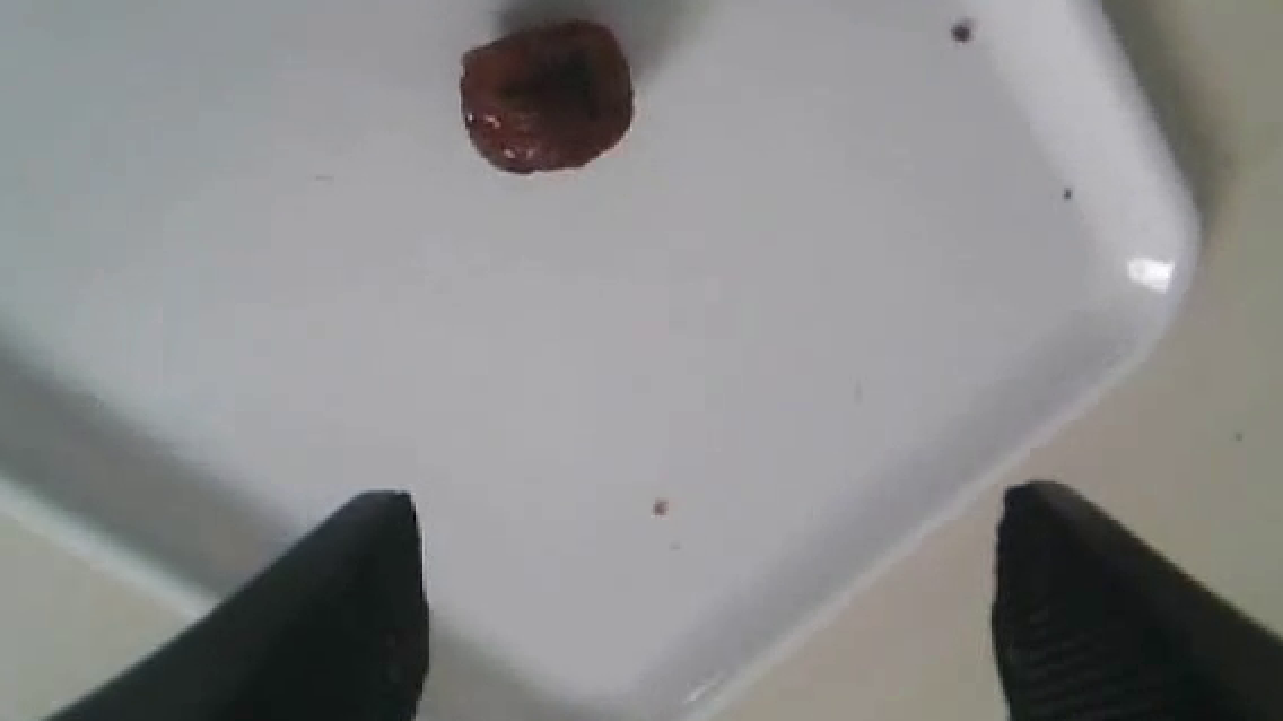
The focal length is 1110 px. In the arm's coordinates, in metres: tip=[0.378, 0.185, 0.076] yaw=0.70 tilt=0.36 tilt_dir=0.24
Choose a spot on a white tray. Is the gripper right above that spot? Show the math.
White tray: at (873, 245)
Going straight down, the gripper lands at: (541, 205)
Error right in the image ~ 0.067 m
Error up in the image ~ -0.018 m
Image right, in the arm's axes = (cos(yaw), sin(yaw)) = (cos(0.70), sin(0.70)) = (0.765, 0.644)
Image up, in the arm's axes = (-sin(yaw), cos(yaw)) = (-0.644, 0.765)
Move = error right * image right + error up * image up = 0.067 * (0.765, 0.644) + (-0.018) * (-0.644, 0.765) = (0.063, 0.029) m
Target = tip + move = (0.378, 0.185) + (0.063, 0.029) = (0.441, 0.214) m
Length of the move = sqrt(0.063**2 + 0.029**2) = 0.069 m
Lined up (within 0.02 m)? 0.069 >= 0.02, so no
